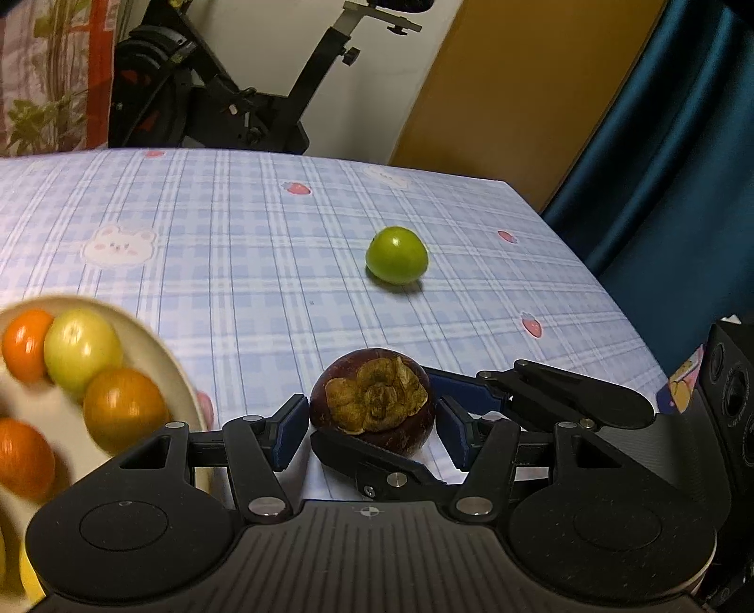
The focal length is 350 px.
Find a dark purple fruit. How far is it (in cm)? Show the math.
Location: (372, 394)
Edges: (319, 377), (434, 415)
Size in the image = √((434 − 319)² + (415 − 377)²) = 121 px
True size ≈ 5.0 cm
Depth = focal length × true size ÷ size in the image = 350 × 5.0 ÷ 121 = 14.5 cm
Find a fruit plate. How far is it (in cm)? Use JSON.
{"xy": [147, 354], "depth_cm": 16.0}
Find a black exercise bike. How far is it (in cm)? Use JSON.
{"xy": [158, 107], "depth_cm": 79.1}
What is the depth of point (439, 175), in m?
0.501
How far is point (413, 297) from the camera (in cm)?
28.8
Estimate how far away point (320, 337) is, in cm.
23.1
